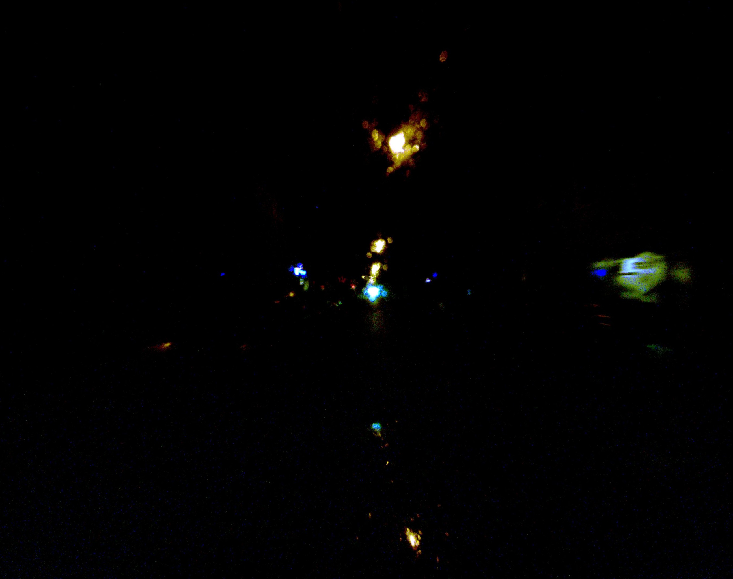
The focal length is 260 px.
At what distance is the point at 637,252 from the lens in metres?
8.90

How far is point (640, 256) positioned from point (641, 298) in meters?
1.43

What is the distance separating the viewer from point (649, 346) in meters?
4.31

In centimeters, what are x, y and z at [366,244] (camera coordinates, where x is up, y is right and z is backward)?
(802, -18, -4350)

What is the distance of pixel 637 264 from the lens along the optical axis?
10.8 meters

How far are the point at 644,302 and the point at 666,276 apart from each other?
3.47ft

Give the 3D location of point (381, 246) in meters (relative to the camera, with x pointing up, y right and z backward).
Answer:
(7.13, 2.07, -39.63)

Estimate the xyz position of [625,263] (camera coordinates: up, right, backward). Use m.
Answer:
(1.21, 10.84, -10.86)

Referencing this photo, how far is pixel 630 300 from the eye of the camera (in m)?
9.40

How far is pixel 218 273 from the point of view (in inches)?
379

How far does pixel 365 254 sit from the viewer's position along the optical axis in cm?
4205

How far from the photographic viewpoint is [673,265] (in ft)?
27.5

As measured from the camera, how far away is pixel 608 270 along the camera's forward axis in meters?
10.2

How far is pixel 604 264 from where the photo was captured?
10870mm
